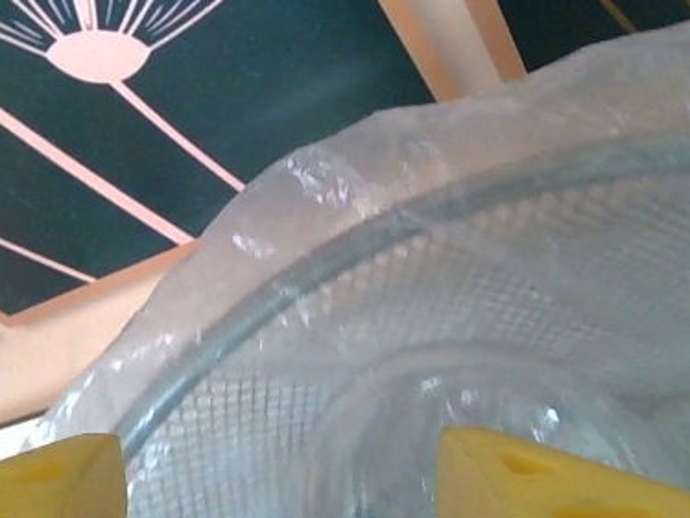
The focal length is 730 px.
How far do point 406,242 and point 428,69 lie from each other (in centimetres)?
21.1

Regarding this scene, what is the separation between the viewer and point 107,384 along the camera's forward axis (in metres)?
0.147

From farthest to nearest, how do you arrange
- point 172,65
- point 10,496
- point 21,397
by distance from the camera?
point 21,397
point 172,65
point 10,496

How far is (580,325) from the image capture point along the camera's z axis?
0.154 meters

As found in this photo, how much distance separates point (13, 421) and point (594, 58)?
0.569 m

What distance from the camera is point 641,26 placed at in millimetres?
332

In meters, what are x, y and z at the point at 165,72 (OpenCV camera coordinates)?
(-0.080, -0.083, 0.314)

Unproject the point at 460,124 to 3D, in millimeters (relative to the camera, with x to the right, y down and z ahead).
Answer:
(22, -26, 140)

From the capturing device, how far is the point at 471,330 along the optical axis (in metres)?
0.156

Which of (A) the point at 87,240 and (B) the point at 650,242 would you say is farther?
(A) the point at 87,240

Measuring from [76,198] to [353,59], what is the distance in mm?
166

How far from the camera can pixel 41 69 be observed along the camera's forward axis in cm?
30.2

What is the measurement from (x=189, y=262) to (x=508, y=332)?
6.7 centimetres

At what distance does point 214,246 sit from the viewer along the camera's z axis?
148 mm

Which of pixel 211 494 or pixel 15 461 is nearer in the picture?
pixel 15 461

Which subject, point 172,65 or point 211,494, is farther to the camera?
point 172,65

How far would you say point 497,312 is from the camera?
0.501ft

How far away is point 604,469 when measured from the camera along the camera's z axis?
0.082 meters

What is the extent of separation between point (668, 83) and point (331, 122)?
9.36 inches

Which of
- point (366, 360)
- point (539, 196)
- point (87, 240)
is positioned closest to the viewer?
point (539, 196)

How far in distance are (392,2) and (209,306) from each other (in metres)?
0.200

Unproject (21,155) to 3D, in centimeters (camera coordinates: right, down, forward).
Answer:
(-16.1, -5.1, 34.4)

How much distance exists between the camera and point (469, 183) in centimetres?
13.8
